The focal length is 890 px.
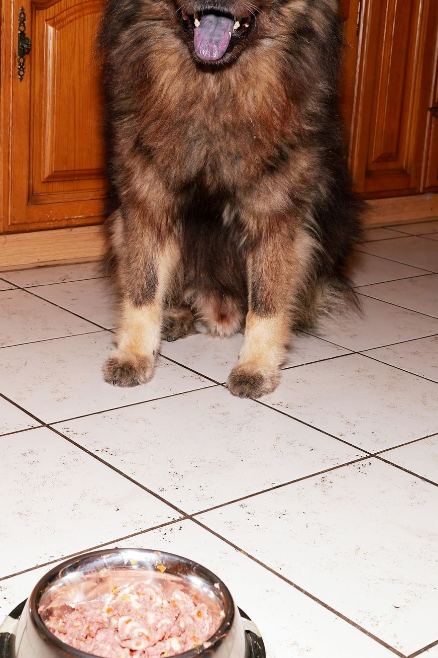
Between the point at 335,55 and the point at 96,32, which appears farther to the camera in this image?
the point at 96,32

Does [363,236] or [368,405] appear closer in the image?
[368,405]

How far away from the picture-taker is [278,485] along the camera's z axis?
175cm

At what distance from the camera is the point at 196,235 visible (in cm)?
233

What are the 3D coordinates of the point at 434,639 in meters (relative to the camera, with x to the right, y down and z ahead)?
(0.32, 0.45, 1.32)

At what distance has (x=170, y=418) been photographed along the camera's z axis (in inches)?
80.3

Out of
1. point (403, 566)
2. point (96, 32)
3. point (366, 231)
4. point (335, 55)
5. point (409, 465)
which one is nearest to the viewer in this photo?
point (403, 566)

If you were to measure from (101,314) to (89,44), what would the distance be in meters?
0.98

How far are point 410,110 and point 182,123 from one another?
2.18 metres

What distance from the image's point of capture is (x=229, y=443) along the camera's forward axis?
193 centimetres

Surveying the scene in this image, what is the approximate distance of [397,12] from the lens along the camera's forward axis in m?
3.83

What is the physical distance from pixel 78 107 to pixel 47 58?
20 centimetres

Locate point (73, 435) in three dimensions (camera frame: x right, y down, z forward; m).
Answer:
(-0.31, 0.23, 1.91)

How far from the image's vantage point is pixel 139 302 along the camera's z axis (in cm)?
231

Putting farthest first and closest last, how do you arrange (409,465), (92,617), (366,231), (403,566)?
(366,231) > (409,465) > (403,566) > (92,617)

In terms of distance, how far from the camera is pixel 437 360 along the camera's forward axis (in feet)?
8.27

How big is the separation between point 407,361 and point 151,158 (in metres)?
0.92

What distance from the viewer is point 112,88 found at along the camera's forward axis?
2.26 metres

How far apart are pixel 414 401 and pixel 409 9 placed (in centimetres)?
233

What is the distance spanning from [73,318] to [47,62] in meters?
0.91

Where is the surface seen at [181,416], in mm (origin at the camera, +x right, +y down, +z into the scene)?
(-88, 201, 2060)

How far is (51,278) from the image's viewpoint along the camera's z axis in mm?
3093

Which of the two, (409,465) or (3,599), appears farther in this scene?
(409,465)
